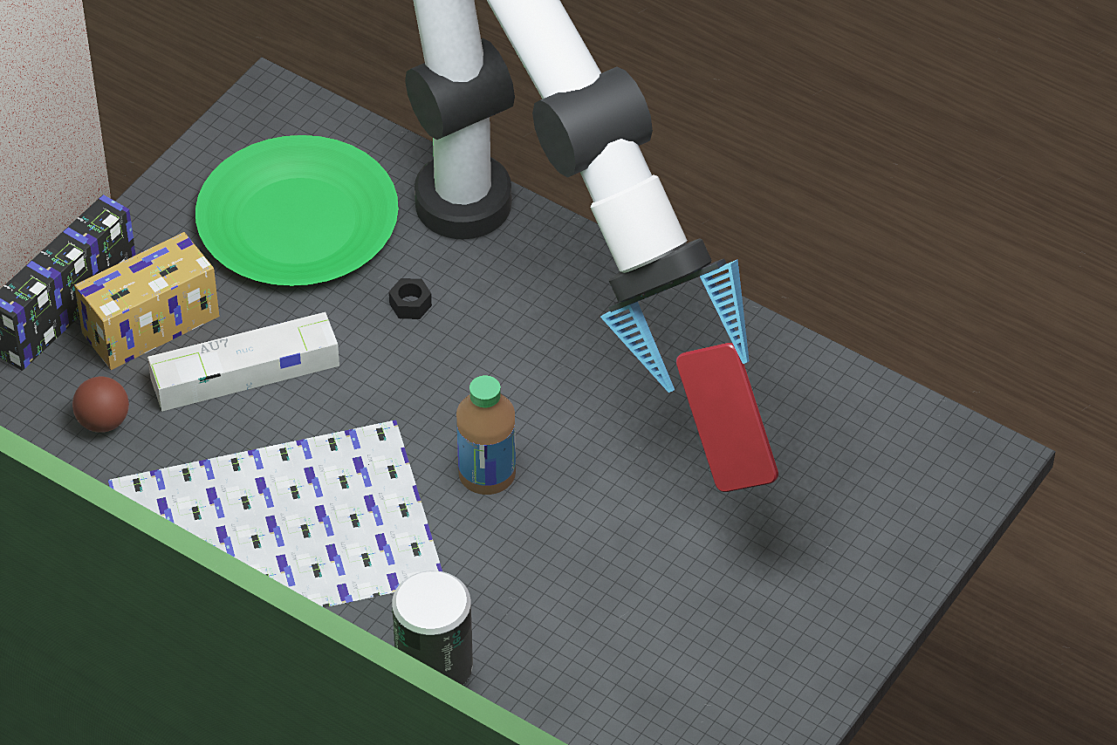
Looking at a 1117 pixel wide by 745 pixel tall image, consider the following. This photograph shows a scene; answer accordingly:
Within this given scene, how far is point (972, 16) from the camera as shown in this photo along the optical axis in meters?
4.855

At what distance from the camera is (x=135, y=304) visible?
355.4 centimetres

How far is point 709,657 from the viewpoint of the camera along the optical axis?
3.372 metres

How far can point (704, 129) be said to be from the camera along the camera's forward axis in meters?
4.717

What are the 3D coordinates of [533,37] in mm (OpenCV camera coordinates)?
(-24, -317, 3307)

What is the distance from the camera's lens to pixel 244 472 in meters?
3.515

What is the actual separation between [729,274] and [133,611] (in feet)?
2.409

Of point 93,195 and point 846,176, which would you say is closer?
point 93,195

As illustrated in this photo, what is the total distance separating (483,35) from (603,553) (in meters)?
1.530

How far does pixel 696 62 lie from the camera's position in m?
4.797

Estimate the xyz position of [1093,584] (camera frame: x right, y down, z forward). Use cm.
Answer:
(64.7, 25.6, 423.5)

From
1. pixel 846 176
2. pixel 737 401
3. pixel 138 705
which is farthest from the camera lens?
pixel 846 176

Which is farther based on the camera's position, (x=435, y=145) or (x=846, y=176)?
(x=846, y=176)

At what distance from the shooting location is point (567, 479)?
351.0 centimetres

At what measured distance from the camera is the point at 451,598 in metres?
3.281

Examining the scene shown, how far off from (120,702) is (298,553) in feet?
1.673

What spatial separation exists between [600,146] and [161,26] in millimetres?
1689
